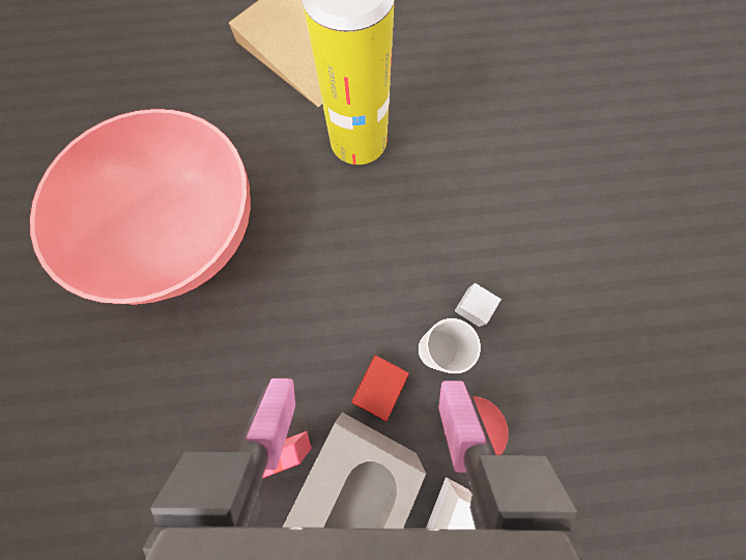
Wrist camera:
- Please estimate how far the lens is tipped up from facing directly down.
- About 15 degrees
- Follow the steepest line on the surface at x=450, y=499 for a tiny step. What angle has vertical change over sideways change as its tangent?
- About 90 degrees
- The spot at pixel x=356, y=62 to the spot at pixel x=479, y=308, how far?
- About 18.7cm
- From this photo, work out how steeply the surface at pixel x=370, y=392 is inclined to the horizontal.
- About 0 degrees
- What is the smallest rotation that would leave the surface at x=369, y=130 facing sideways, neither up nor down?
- About 0 degrees
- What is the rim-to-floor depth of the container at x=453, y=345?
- About 5.1cm
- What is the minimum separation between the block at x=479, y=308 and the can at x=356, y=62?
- About 14.4cm
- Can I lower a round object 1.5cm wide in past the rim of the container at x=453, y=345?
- Yes
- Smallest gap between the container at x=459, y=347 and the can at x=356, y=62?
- About 16.0cm
